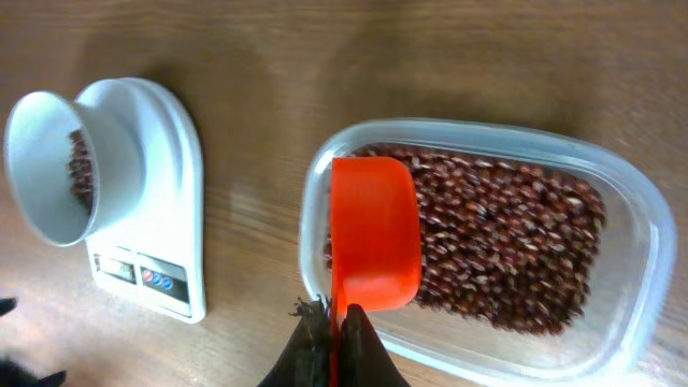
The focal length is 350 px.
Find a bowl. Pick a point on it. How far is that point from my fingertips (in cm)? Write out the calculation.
Where the fingertips would meet: pixel (340, 321), depth ≈ 9.5 cm
Bowl: pixel (46, 116), depth ≈ 29.2 cm
Ahead = object depth - fingertip depth = 29.2 - 9.5 = 19.7 cm
Right of the fingertips ≈ -24.9 cm
Down from the fingertips ≈ -9.9 cm
Straight-line distance = √(ahead² + right² + down²) = √(19.7² + (-24.9)² + (-9.9)²) = 33.3 cm
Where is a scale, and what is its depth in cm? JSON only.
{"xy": [146, 251], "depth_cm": 33.3}
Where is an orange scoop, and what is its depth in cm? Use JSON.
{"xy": [373, 213], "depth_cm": 10.8}
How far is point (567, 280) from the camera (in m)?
0.181
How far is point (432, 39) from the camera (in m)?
0.224
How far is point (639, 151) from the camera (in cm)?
18.8
